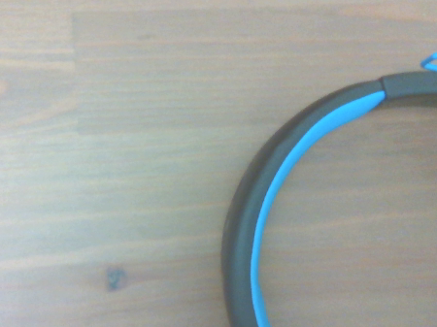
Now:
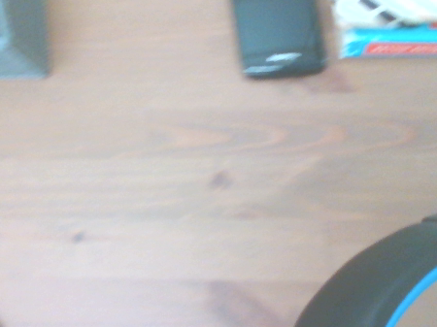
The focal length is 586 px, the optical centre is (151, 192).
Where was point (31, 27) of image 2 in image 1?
out of view
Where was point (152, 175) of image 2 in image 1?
out of view
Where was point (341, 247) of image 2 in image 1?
out of view
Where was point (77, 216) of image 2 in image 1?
out of view
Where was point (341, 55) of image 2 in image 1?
out of view
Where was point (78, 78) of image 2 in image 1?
out of view
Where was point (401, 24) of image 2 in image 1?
out of view
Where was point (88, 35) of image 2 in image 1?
out of view
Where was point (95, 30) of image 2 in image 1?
out of view
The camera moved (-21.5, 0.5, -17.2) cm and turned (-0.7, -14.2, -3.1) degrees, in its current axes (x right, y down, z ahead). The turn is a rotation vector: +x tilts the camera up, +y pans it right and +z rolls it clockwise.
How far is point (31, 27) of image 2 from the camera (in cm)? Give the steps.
Same point in image 1: out of view, so can't triangulate
Estimated depth ≈ 40.4 cm
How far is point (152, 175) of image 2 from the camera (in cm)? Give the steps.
Same point in image 1: out of view, so can't triangulate
Estimated depth ≈ 41.8 cm
